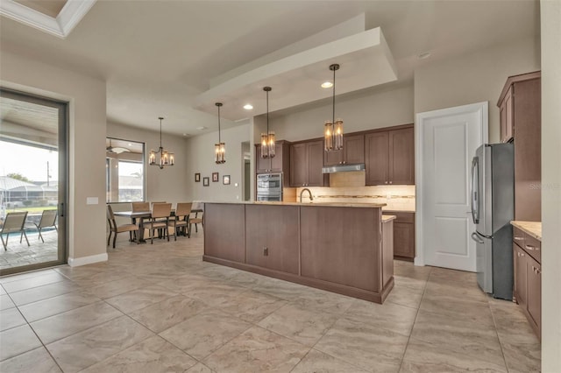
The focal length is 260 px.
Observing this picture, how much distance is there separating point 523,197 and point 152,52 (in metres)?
4.95

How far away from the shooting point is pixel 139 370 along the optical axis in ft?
5.60

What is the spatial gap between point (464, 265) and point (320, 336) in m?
3.01

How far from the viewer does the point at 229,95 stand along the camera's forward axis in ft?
13.5

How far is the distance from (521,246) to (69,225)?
6.12 m

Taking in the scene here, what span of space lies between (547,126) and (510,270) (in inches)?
105

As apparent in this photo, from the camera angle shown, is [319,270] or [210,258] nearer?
[319,270]

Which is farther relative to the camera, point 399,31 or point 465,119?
point 465,119

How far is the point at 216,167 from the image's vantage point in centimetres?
868

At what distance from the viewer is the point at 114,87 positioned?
4953 mm

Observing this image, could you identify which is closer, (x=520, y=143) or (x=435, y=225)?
(x=520, y=143)

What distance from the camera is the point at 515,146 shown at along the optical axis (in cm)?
272

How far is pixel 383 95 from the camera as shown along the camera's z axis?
5.24 metres

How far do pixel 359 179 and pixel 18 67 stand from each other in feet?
19.4

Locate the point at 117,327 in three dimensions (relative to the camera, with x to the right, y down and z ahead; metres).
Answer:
(-1.42, 1.23, 2.26)

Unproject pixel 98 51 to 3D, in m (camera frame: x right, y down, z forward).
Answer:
(-2.56, -1.91, 3.65)

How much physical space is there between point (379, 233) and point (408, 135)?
2596 mm

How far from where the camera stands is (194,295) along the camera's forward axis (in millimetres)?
2979

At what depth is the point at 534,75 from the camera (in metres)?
2.57

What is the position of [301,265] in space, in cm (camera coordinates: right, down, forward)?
(28, 103, 335)

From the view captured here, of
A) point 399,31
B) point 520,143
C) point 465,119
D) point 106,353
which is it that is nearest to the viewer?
point 106,353

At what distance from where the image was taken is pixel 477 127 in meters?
3.78

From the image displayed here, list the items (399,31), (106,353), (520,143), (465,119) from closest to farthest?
(106,353), (520,143), (399,31), (465,119)
